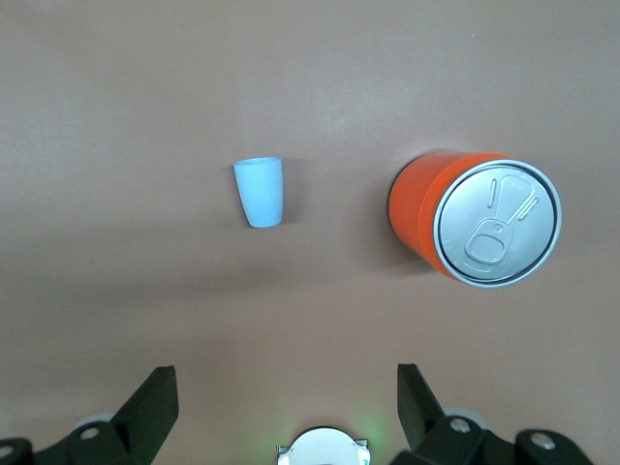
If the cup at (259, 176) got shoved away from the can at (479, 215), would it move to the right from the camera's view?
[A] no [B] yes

[A]

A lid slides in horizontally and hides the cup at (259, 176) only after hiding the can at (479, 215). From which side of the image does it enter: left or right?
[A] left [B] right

[B]

